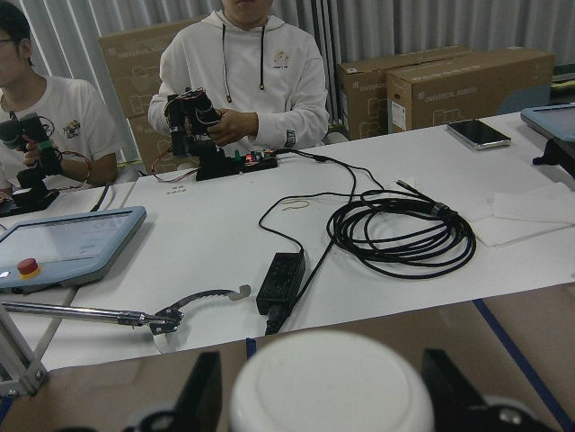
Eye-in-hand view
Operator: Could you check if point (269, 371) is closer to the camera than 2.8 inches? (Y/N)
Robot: N
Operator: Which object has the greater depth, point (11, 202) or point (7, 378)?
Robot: point (11, 202)
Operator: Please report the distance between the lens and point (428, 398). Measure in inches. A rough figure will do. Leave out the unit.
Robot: 4
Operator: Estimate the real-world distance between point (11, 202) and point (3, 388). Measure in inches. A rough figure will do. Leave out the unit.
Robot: 30
